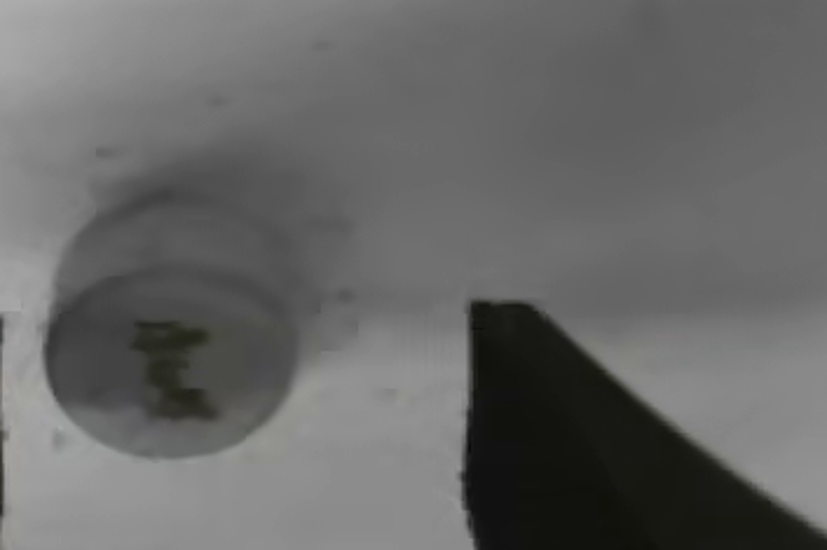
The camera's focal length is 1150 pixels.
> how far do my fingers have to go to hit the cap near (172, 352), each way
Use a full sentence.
To touch the cap near (172, 352), the robot must shift its gripper 0.3 in to the left, 0.1 in up and 0.2 in forward.
